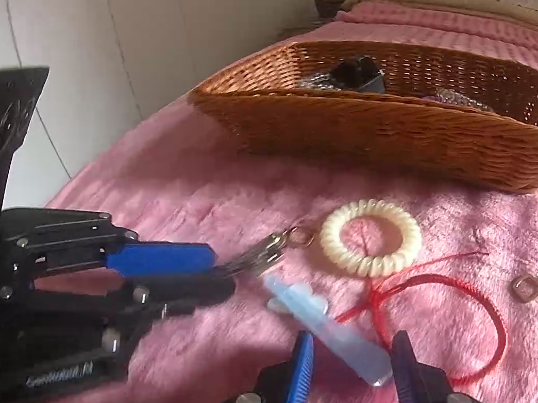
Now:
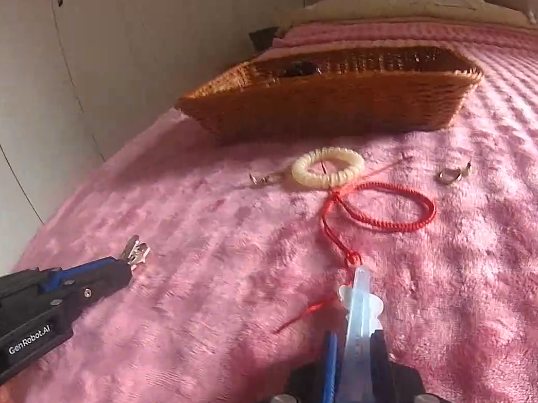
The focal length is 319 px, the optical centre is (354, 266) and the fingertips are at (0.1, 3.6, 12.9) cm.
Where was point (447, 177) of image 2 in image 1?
[525, 289]
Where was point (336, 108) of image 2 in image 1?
[398, 144]
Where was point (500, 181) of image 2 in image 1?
out of view
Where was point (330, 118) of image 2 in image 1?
[388, 152]
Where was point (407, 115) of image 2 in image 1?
[488, 170]
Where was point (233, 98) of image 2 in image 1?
[261, 103]
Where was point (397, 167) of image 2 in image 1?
[464, 258]
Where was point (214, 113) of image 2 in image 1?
[236, 116]
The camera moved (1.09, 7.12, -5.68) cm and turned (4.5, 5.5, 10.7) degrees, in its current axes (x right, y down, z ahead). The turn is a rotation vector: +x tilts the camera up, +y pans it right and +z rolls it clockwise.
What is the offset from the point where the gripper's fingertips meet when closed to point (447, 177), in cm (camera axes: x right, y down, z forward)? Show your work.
Match in image 1: (525, 289)
Lens distortion: large, but it mostly cancels out here
Without the rotation = (525, 289) rotated by (-4.5, -5.5, -10.7) degrees = (492, 284)
Shift in y = 284 - 177 = 107 px
Pixels from centre = 284 - 266 = 18 px
Depth = (focal length · move down - pixels from centre · move ahead) / shift = (319 · 7.12 - 18 · (-5.68)) / 107 = (2271.28 - (-102.24)) / 107 = 2373.52 / 107 = 22.2 cm
Right of the camera ≈ 6.9 cm
Down from the camera ≈ -6.5 cm
From the fingertips = (right, down, depth) - fingertips = (6.9, -6.5, 22.2) - (0.1, 3.6, 12.9) = (6.8, -10.1, 9.3) cm
If I closed now, would that point be between the fingertips? no
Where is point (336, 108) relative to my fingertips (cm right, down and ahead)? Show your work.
Match in image 1: (398, 144)
Lens distortion: too large to triangulate
Estimated depth ≈ 24.7 cm
Right of the camera ≈ -1.5 cm
Down from the camera ≈ -13.4 cm
From the fingertips = (right, down, depth) - fingertips = (-1.5, -13.4, 24.7) - (0.1, 3.6, 12.9) = (-1.6, -17.0, 11.8) cm
If I closed now, would that point be between the fingertips? no
